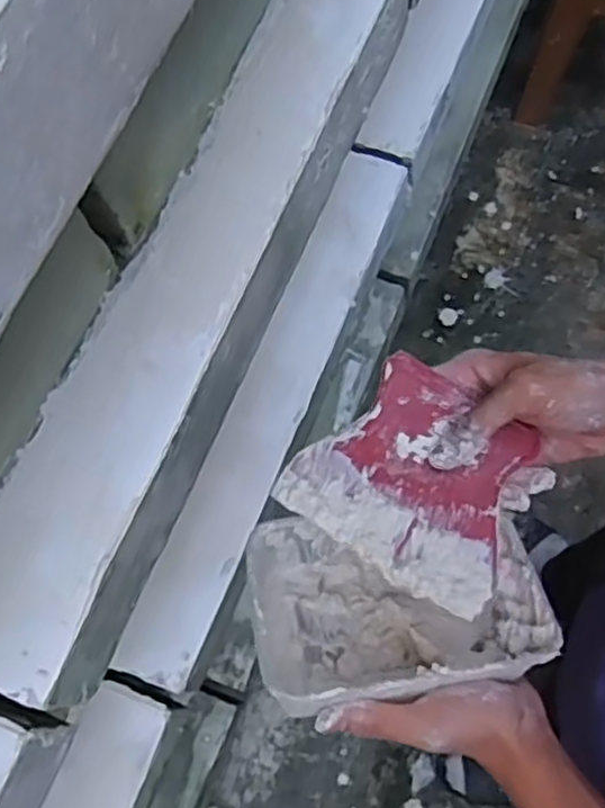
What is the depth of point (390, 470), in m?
0.40
